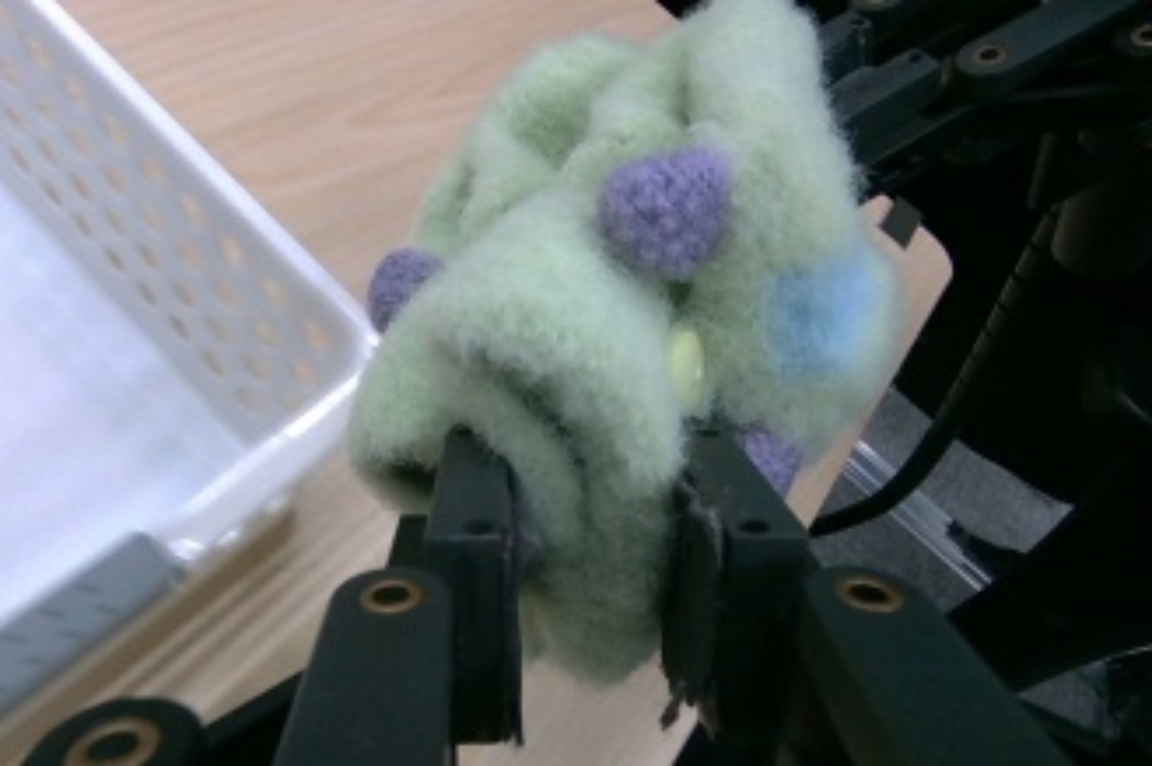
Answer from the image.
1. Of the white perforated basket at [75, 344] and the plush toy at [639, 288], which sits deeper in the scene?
the white perforated basket
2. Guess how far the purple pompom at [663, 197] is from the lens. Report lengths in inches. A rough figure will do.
roughly 3 inches
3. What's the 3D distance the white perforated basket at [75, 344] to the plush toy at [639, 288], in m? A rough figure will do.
roughly 0.20 metres
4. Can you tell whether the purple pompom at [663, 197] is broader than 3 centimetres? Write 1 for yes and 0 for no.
0
